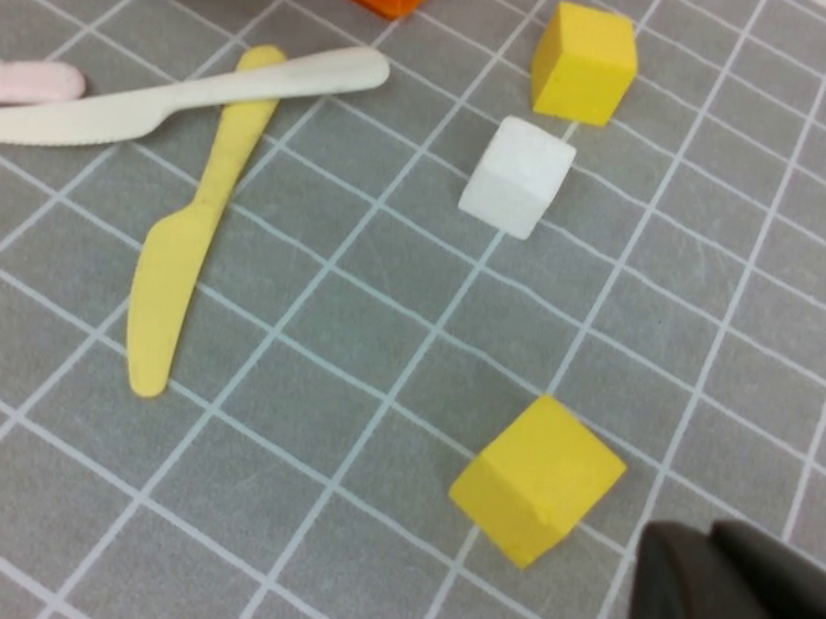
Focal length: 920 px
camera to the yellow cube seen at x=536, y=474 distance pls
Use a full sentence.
The camera sees the yellow cube seen at x=536, y=474 at a depth of 28.1cm.
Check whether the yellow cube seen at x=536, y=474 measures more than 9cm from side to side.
No.
